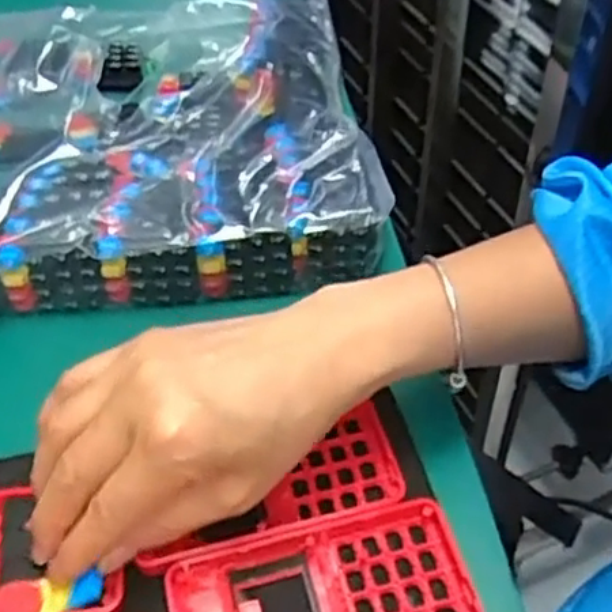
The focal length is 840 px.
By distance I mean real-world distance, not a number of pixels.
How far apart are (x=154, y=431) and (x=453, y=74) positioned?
0.555 m

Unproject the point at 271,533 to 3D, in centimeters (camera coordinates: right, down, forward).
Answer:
(-1.5, 9.8, 37.2)

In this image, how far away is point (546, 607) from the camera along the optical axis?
3.803 feet

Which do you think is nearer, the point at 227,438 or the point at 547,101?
the point at 227,438

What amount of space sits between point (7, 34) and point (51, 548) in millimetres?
445

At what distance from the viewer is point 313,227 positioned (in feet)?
1.567

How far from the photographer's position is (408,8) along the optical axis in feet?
2.617

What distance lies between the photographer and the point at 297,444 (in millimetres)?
345

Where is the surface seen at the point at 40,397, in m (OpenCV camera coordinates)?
(-0.155, 0.053, 0.503)

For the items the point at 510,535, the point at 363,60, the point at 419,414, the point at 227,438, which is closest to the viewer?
the point at 227,438

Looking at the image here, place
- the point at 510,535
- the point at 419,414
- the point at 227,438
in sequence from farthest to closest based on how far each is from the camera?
the point at 510,535
the point at 419,414
the point at 227,438

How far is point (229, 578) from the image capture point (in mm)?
366

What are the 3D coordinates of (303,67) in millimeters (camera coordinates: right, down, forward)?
(-1, -171, 591)

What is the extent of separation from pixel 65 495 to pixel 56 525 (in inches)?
0.63

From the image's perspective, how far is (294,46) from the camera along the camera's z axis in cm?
60.2

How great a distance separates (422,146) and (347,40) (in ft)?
0.658

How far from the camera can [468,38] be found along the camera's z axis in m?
0.715

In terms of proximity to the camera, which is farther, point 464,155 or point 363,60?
point 363,60

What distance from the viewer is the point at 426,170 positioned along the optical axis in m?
0.879

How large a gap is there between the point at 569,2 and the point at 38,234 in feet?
1.270

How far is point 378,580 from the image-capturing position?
0.367 metres

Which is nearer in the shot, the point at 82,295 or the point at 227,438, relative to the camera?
the point at 227,438

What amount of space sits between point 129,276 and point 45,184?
98mm
